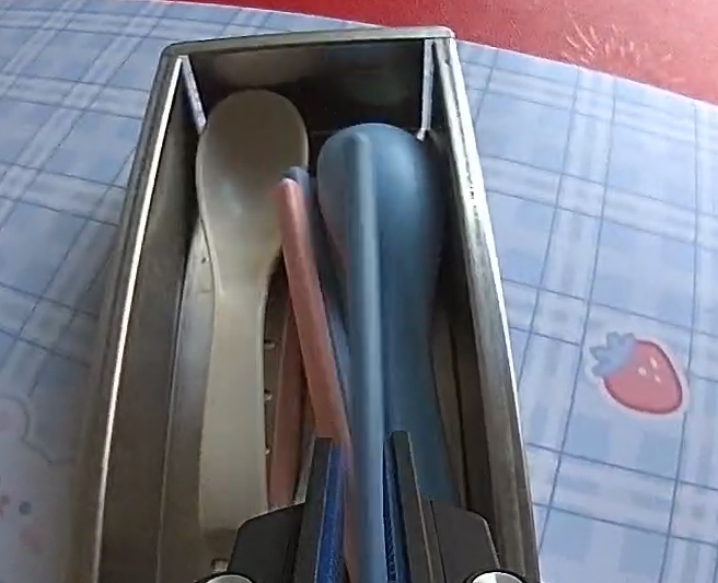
Figure out whether the spot at (218, 231) or the spot at (126, 268) is nearer the camera.
Answer:
the spot at (126, 268)
Tell me how far into the scene the spot at (643, 342) sits, measured from the camera.
Answer:
19.0 cm
Judging by depth only, is the spot at (268, 4) nearer to the viewer than the metal tray near (140, 276)? Return a boolean.
Answer:
false
For the spot at (257, 141) and the spot at (450, 326), whose distance to the camera is larger?
Answer:
the spot at (257, 141)
What is the distance between the camera and the spot at (421, 47)?
Answer:
21.1 cm
